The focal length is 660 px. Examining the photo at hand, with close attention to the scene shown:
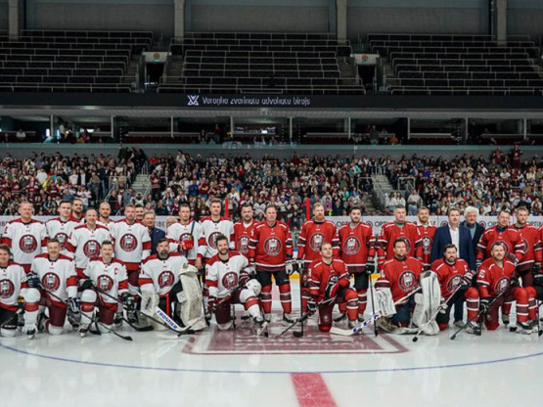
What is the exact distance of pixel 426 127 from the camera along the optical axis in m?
29.6

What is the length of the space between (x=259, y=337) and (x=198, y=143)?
19201 mm

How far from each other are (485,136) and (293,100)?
8.82 meters

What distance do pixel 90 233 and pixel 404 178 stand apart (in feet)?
50.5

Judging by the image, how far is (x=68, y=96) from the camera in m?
25.5

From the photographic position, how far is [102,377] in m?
6.47

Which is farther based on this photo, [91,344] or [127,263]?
[127,263]

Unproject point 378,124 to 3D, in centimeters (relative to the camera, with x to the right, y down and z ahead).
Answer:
(481, -355, 2978)

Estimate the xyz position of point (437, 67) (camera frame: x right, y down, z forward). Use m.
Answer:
(7.22, -5.88, 28.69)

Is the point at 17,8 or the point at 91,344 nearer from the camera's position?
the point at 91,344

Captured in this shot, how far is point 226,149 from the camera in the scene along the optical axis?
86.9 ft

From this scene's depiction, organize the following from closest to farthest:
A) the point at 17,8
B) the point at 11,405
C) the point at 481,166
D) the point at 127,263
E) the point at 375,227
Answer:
the point at 11,405 → the point at 127,263 → the point at 375,227 → the point at 481,166 → the point at 17,8

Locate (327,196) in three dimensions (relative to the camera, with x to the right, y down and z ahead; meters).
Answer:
(1.70, -0.22, 20.11)

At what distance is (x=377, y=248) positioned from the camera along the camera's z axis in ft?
31.8

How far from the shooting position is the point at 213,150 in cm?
2645

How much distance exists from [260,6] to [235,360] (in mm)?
27543

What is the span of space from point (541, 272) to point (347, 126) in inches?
774

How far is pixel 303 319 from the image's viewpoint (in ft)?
28.3

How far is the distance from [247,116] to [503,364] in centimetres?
2194

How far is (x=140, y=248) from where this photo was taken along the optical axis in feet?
32.0

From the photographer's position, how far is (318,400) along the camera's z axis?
18.5 ft

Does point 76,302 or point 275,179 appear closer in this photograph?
point 76,302

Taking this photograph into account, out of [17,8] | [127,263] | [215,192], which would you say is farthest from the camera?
[17,8]
